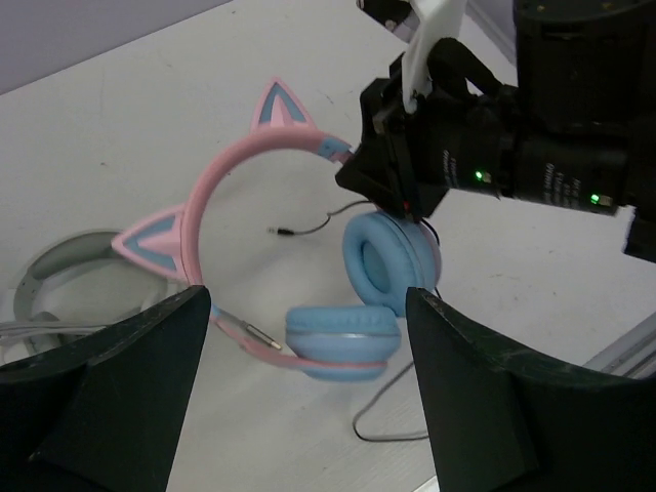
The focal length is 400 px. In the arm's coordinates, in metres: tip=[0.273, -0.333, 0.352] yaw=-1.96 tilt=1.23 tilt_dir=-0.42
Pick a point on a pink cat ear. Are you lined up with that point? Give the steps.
Pink cat ear: pixel (279, 108)
Spot straight below the gripper: (298, 342)
Error right in the picture ≈ -0.019 m
Error up in the picture ≈ 0.168 m
Picture right, in the arm's axes = (cos(yaw), sin(yaw)) = (cos(-1.96), sin(-1.96)) = (-0.379, -0.925)
Picture up, in the arm's axes = (-sin(yaw), cos(yaw)) = (0.925, -0.379)
Move = error right × picture right + error up × picture up = -0.019 × (-0.379, -0.925) + 0.168 × (0.925, -0.379) = (0.163, -0.046) m
New position = tip + move = (0.273, -0.333) + (0.163, -0.046) = (0.436, -0.379) m
Distance to move = √(0.163² + (-0.046)²) = 0.169 m
Lined up (within 0.02 m)? 0.169 ≥ 0.02, so no
